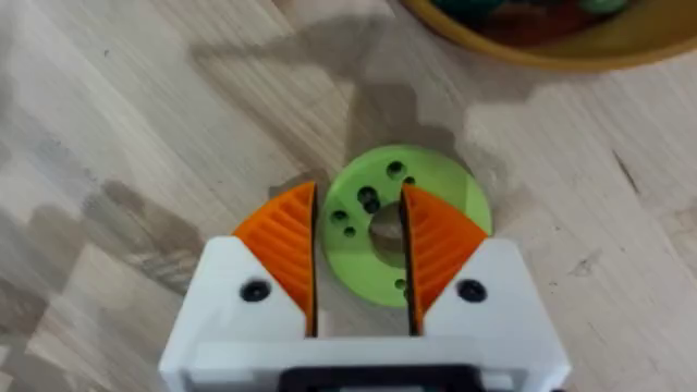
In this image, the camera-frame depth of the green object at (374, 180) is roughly 19.5cm.
